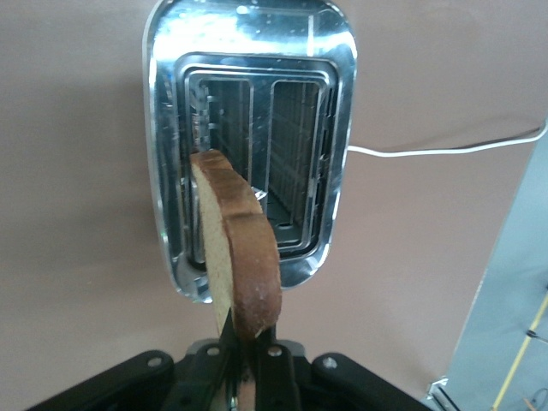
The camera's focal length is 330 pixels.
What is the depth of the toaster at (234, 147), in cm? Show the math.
Actual span ≈ 15.5 cm
Endpoints: (148, 153), (349, 141)
Apparent span = √((349 − 148)² + (153 − 141)²) = 201 px
Distance from the camera = focal length × actual span / apparent span = 330 × 15.5 / 201 = 25.4 cm
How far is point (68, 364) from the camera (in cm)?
48.6
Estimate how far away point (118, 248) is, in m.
0.44
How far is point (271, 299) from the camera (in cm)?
12.7
